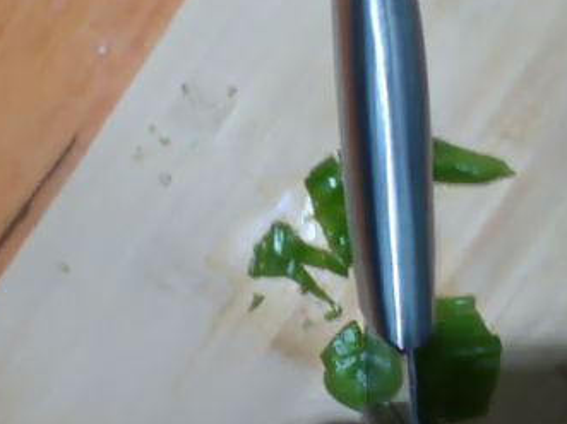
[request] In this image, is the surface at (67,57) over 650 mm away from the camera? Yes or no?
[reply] No
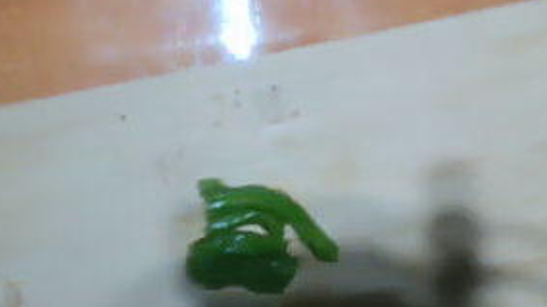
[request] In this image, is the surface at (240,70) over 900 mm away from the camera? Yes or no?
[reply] No
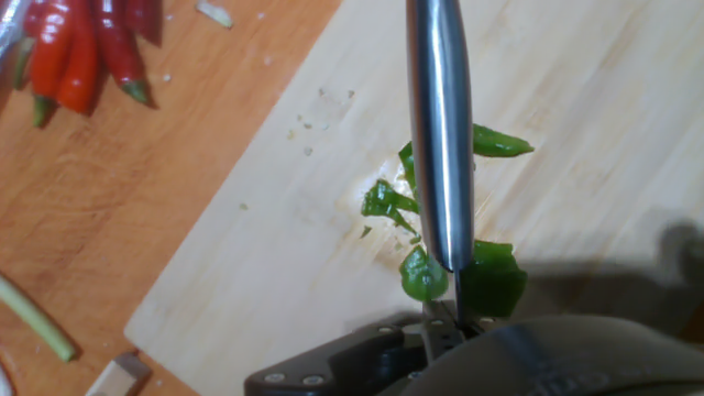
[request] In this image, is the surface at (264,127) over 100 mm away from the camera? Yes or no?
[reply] Yes
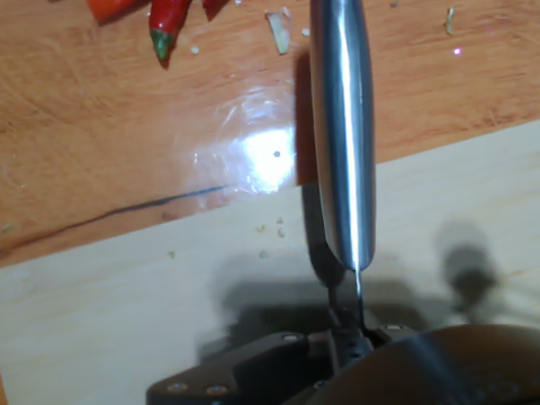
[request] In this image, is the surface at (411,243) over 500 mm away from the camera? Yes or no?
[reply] No
